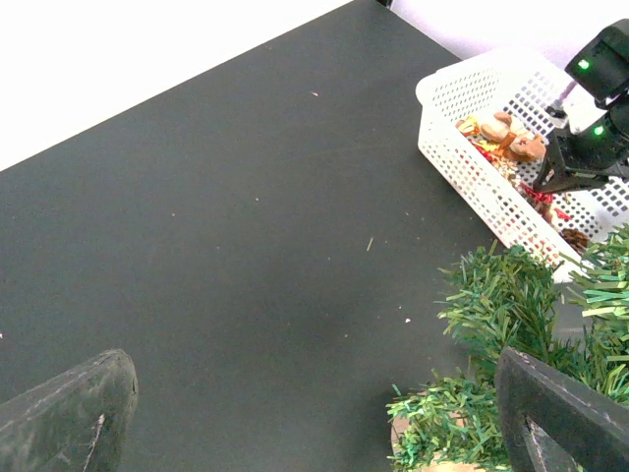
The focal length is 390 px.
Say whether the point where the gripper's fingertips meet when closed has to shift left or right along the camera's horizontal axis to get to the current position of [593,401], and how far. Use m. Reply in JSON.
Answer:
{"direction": "right", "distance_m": 0.048}

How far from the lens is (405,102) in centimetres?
64.7

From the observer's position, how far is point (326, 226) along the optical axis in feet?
1.660

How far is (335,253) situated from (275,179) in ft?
0.436

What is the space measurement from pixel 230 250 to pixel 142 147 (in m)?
0.195

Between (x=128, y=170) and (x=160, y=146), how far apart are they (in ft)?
0.184

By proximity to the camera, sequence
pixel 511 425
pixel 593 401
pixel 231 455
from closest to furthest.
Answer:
pixel 593 401, pixel 511 425, pixel 231 455

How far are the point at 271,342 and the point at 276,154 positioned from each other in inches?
10.43

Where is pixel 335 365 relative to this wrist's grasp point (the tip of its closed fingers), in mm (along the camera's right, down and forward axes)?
(21, 106, 327)

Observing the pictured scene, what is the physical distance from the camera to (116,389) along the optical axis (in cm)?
8.5

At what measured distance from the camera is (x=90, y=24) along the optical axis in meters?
0.429

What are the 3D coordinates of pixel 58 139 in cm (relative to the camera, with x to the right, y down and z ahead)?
(-33.5, -12.9, 49.6)

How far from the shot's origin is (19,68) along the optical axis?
406 mm

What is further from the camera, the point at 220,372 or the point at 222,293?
the point at 222,293

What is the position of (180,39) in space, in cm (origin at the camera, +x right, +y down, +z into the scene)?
(-18.9, -27.7, 53.2)

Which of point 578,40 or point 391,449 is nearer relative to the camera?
point 391,449

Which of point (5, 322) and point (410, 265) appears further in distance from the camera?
point (410, 265)

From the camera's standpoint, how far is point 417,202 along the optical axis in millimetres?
551

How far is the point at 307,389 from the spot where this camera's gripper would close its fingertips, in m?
0.335

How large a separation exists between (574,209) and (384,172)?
0.999 feet

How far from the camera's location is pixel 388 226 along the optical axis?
52.2cm

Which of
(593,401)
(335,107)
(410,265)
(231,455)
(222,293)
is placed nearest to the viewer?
(593,401)

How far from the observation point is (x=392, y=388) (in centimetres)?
42.1

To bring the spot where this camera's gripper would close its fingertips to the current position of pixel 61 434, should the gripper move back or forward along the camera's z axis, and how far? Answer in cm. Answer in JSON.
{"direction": "back", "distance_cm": 2.7}

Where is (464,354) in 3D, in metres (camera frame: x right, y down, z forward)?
(0.176, 0.137, 0.454)

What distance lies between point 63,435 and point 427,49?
815 millimetres

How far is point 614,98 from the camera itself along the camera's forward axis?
436 mm
